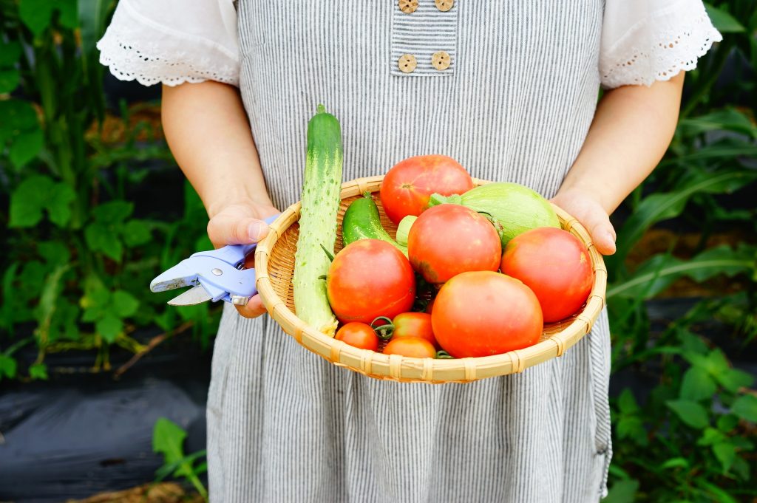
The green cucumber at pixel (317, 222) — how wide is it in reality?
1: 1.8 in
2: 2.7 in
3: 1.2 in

3

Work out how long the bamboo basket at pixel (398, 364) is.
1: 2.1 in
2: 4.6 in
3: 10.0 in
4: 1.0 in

3

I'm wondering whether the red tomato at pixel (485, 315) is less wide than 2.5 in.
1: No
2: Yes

1

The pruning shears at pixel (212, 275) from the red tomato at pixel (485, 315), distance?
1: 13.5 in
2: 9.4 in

2

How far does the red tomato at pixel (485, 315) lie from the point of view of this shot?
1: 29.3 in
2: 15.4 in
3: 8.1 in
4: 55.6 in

1

